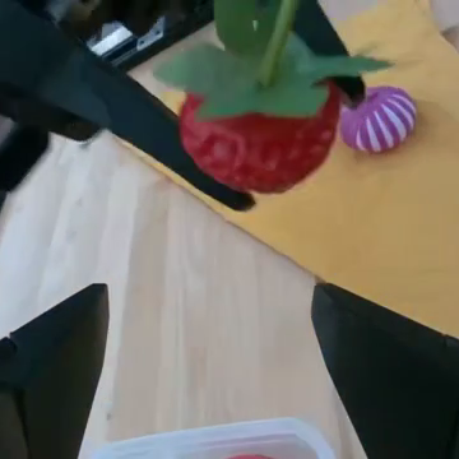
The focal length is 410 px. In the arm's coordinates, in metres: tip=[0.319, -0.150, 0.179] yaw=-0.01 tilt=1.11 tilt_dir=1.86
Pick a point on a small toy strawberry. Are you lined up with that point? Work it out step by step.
Small toy strawberry: pixel (259, 114)
Spot straight below the gripper: (361, 442)
Offset right in the image ≈ 0.031 m, after correcting for the viewing angle (in raw pixels, the point is left of the landing spot)
Offset up in the image ≈ 0.011 m
Image right, in the arm's axes = (cos(yaw), sin(yaw)) = (cos(-0.01), sin(-0.01)) = (1.000, -0.010)
Image up, in the arm's axes = (-sin(yaw), cos(yaw)) = (0.010, 1.000)
Move = offset right × image right + offset up × image up = 0.031 × (1.000, -0.010) + 0.011 × (0.010, 1.000) = (0.031, 0.011) m
Goal = tip + move = (0.319, -0.150) + (0.031, 0.011) = (0.350, -0.139) m
Distance to move = √(0.031² + 0.011²) = 0.033 m
Lined up (within 0.02 m)? 0.033 ≥ 0.02, so no
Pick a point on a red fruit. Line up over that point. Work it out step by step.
Red fruit: pixel (256, 151)
Spot straight below the gripper: (361, 442)
Offset right in the image ≈ 0.027 m, after correcting for the viewing angle (in raw pixels, the point is left of the landing spot)
Offset up in the image ≈ 0.008 m
Image right, in the arm's axes = (cos(yaw), sin(yaw)) = (cos(-0.01), sin(-0.01)) = (1.000, -0.010)
Image up, in the arm's axes = (-sin(yaw), cos(yaw)) = (0.010, 1.000)
Move = offset right × image right + offset up × image up = 0.027 × (1.000, -0.010) + 0.008 × (0.010, 1.000) = (0.027, 0.008) m
Goal = tip + move = (0.319, -0.150) + (0.027, 0.008) = (0.346, -0.142) m
Distance to move = √(0.027² + 0.008²) = 0.028 m
Lined up before moving (within 0.02 m)? 0.028 ≥ 0.02, so no
